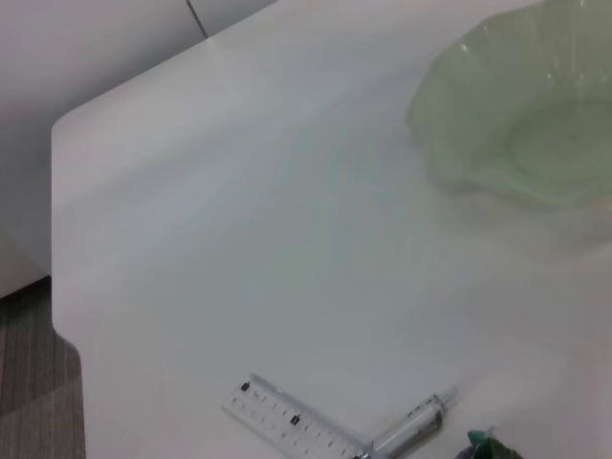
The distance from the camera to the spot at pixel x=184, y=90 comes out to 70.5 centimetres.
The spot at pixel x=588, y=430 sits 29.2 centimetres from the camera.
From the lens, the spot at pixel x=38, y=98 is about 76.6 centimetres away.
Between the spot at pixel x=474, y=284 and the spot at pixel x=10, y=270, the greater distance from the camera belongs to the spot at pixel x=10, y=270.
